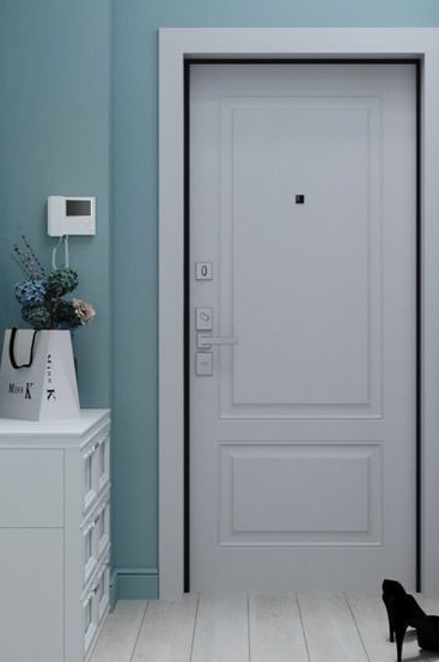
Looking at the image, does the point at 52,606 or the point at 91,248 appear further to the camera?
the point at 91,248

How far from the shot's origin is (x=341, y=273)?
4.79 meters

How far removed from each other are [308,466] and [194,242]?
94cm

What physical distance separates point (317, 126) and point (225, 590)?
1777 mm

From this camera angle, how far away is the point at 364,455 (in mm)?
4813

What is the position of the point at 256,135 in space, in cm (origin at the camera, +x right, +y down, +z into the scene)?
(14, -74, 477)

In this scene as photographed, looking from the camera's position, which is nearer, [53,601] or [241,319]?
[53,601]

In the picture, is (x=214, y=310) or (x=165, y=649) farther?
(x=214, y=310)

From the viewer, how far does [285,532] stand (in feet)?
15.8

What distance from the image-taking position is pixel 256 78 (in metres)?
4.75

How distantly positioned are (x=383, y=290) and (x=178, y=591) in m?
1.34

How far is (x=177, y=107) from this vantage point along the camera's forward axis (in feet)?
15.1

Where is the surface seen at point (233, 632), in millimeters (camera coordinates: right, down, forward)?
(47, 985, 4253)

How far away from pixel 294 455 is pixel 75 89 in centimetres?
159

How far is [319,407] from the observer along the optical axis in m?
4.81

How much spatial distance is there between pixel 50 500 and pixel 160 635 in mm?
765

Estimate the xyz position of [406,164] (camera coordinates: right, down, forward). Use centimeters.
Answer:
(71, -63, 476)

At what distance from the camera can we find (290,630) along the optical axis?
4.27m

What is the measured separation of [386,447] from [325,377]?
345 millimetres

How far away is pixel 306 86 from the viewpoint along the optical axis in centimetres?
476

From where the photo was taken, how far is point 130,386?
4657mm
